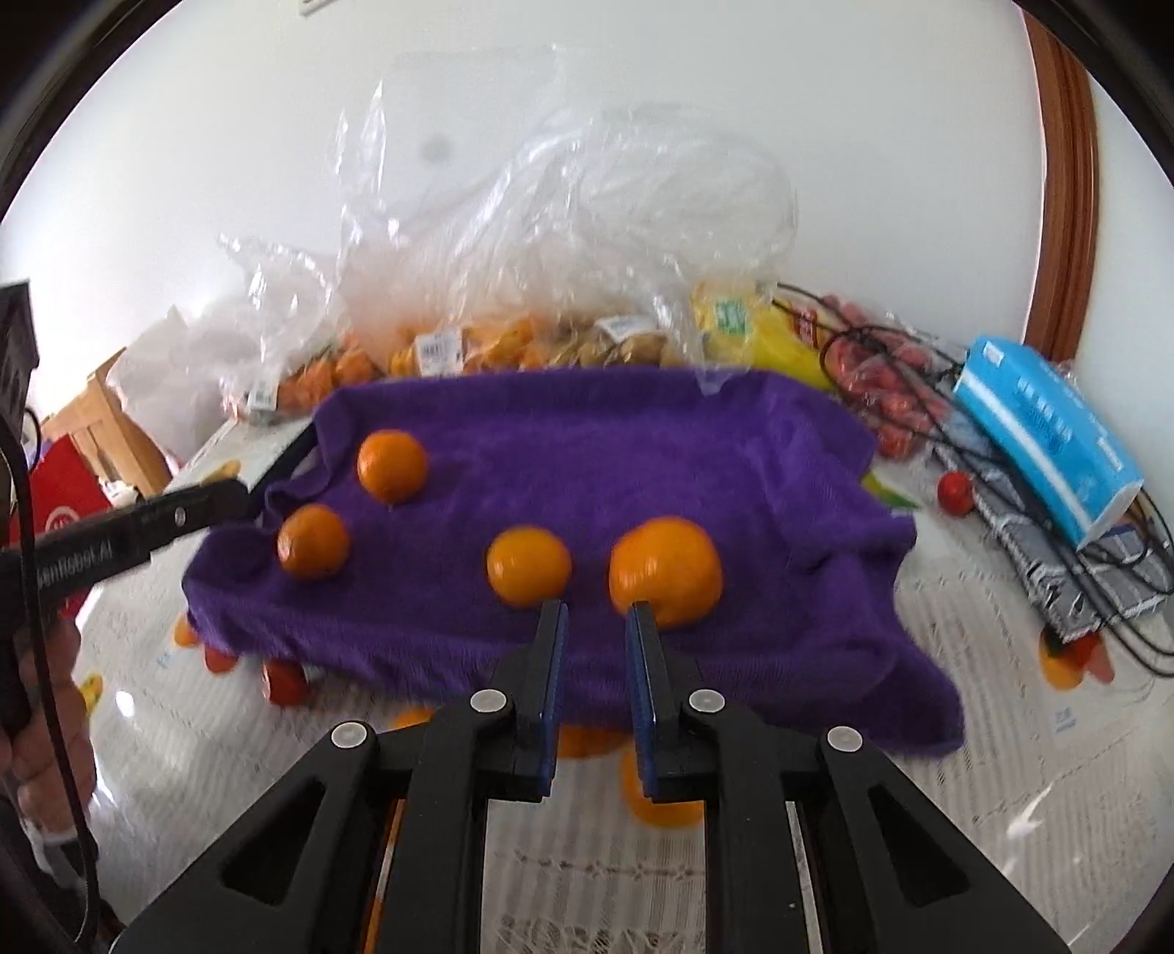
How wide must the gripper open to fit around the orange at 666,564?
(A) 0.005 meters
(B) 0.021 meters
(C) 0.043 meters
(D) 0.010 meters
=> C
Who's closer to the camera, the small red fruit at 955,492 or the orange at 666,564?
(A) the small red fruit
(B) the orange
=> B
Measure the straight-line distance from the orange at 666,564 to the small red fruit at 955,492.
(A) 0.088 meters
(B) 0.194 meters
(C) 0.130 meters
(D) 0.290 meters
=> B
